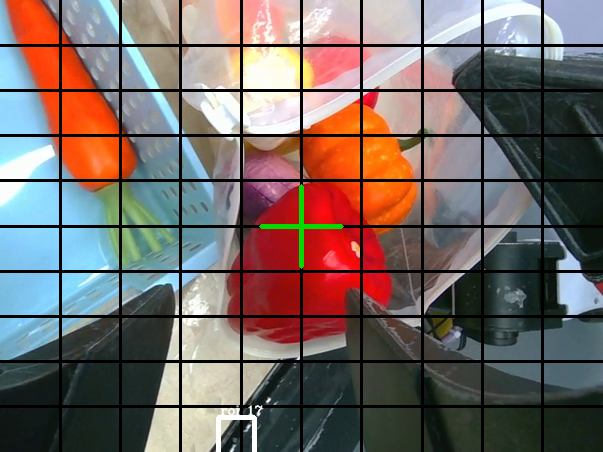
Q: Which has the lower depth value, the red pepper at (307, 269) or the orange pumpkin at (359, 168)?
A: The red pepper.
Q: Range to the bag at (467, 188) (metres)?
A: 0.20 m.
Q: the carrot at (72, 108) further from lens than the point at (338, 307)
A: Yes.
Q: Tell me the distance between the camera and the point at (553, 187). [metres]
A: 0.15 m.
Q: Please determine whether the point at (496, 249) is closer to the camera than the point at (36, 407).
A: No.
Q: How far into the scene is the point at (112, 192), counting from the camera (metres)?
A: 0.25 m.
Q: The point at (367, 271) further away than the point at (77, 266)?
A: No.
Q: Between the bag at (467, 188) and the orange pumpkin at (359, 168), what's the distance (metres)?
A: 0.06 m.
